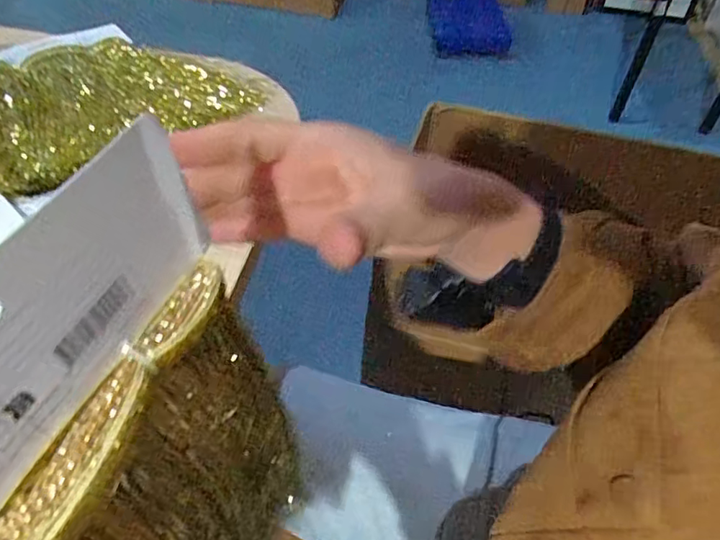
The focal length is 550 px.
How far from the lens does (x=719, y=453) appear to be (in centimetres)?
24.0

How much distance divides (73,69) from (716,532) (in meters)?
0.633

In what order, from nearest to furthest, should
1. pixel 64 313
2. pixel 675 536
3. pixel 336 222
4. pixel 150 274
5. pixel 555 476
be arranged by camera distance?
1. pixel 64 313
2. pixel 150 274
3. pixel 336 222
4. pixel 675 536
5. pixel 555 476

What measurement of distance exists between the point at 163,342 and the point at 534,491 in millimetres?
230

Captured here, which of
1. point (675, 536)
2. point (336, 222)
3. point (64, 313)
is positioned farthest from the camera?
point (675, 536)

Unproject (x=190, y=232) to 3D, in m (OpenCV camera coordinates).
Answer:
(-0.057, -0.013, 0.189)

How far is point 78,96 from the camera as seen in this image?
530 millimetres

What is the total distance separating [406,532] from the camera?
0.480 metres

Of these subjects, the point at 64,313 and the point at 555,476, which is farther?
the point at 555,476

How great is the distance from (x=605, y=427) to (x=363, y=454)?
28.3 cm

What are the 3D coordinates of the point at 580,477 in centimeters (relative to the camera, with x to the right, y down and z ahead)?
(11.6, 10.9, 28.4)

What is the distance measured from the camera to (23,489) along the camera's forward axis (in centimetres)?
15.0

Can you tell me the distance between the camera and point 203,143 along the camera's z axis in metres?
0.243

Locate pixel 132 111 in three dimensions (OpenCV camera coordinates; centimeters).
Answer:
(-21.5, -15.0, 52.8)

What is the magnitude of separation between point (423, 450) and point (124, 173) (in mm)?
428

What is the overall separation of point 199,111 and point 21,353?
0.449 metres

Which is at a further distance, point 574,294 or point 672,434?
point 574,294

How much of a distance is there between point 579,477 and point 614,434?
3.1 cm

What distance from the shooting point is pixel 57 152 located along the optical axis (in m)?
0.486

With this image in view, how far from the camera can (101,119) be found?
1.685 ft

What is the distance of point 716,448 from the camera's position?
24.1 cm

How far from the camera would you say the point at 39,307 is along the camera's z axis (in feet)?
0.471
